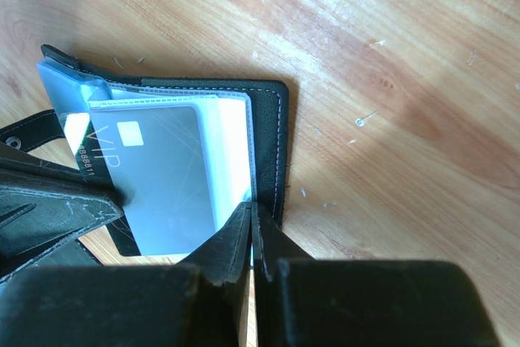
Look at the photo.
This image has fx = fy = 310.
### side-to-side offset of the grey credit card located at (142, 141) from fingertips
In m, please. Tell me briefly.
It's 0.041 m left.

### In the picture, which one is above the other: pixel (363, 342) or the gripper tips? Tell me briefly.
In the picture, the gripper tips are above pixel (363, 342).

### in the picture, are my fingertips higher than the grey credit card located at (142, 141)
Nope.

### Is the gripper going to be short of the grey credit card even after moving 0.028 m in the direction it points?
Nope.

